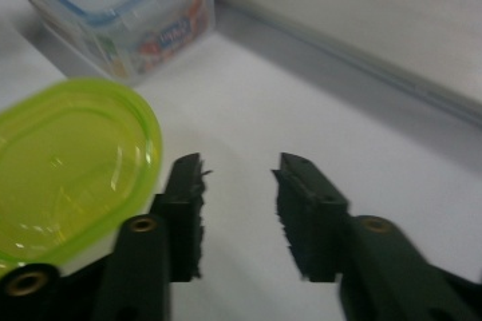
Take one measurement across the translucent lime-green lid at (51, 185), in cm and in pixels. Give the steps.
Actual size ≈ 9.0 cm
Edges: (13, 107), (82, 248)
Size in the image = √((82 − 13)² + (248 − 107)²) = 157 px
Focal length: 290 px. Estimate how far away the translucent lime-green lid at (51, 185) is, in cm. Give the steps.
Distance = focal length × actual size / size in the image = 290 × 9.0 / 157 = 16.6 cm
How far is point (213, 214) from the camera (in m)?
0.179
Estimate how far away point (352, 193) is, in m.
0.177
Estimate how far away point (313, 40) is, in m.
0.247
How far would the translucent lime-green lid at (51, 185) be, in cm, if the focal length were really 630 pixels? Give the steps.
Distance = focal length × actual size / size in the image = 630 × 9.0 / 157 = 36.1 cm
